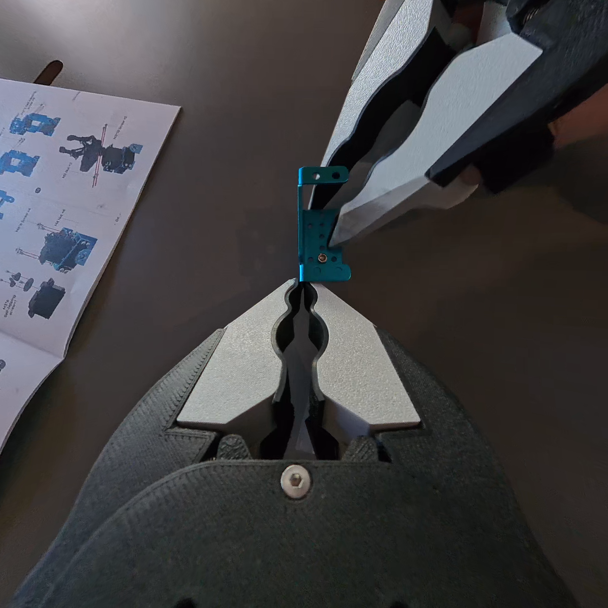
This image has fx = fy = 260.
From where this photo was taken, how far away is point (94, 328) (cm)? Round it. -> 18 cm
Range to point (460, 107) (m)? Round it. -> 0.09 m
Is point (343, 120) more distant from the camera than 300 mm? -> no
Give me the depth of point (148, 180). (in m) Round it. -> 0.20 m
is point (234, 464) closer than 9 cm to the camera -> yes
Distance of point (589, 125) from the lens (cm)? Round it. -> 15 cm
